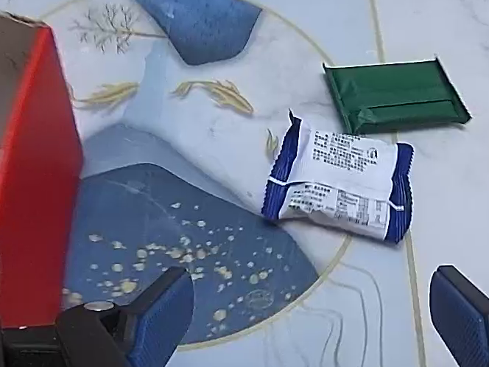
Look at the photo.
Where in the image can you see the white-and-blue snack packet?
(x=339, y=187)
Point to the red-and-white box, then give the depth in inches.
(x=32, y=156), 7.7in
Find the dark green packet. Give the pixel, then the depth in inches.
(x=396, y=95), 13.8in
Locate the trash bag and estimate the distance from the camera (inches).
This photo doesn't show any trash bag.
